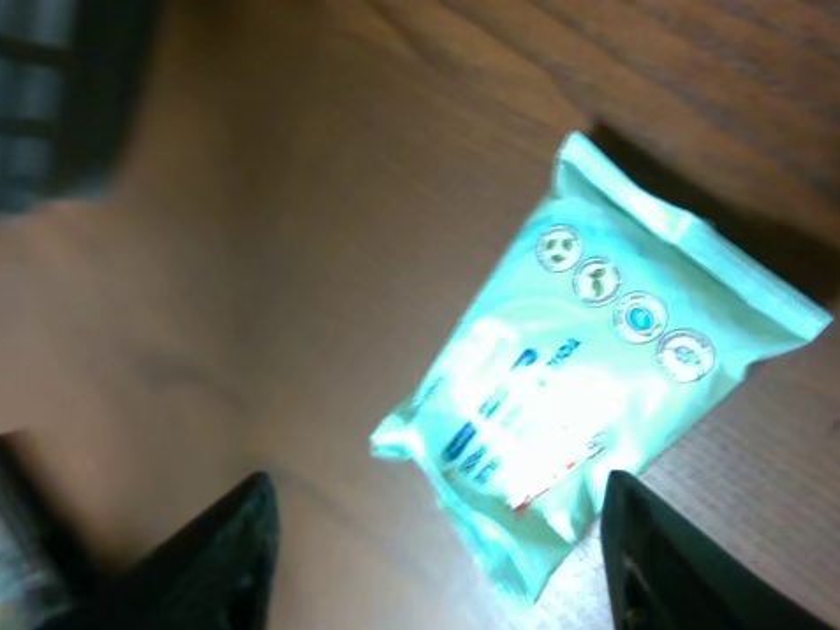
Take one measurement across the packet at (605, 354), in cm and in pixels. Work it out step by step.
Real size: about 12.1 cm
Edge pixels: (469, 540), (704, 221)
Apparent size = sqrt((704 - 469)^2 + (540 - 221)^2) = 396 px
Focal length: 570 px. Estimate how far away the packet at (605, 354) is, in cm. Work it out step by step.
Distance from the camera = focal length * real size / apparent size = 570 * 12.1 / 396 = 17.4 cm
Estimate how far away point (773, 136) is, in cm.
15.7
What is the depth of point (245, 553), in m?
0.073
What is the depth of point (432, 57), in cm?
21.5
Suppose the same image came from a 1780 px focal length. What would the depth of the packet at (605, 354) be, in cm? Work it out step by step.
Distance from the camera = focal length * real size / apparent size = 1780 * 12.1 / 396 = 54.4 cm
